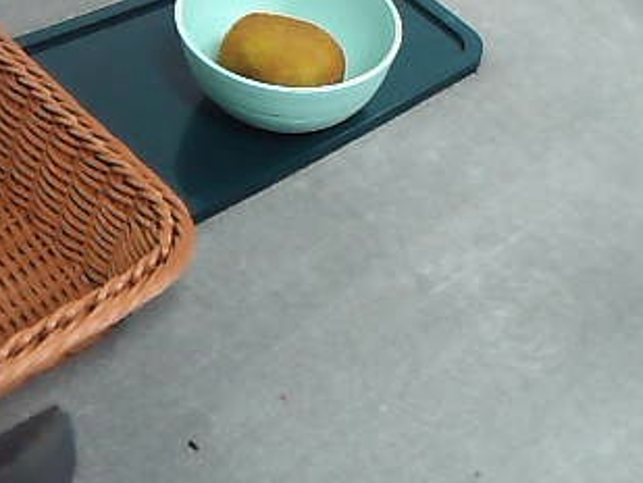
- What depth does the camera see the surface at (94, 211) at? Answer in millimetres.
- Around 433 millimeters
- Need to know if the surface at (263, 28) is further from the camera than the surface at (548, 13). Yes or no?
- No
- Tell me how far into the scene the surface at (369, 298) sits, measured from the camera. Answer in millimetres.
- Around 466 millimeters
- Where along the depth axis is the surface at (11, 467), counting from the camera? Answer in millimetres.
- Around 111 millimeters
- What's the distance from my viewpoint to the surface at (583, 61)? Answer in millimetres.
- Around 602 millimeters
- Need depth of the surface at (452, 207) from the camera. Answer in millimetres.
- Around 510 millimeters
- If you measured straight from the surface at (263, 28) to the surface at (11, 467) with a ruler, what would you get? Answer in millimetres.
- Around 425 millimeters
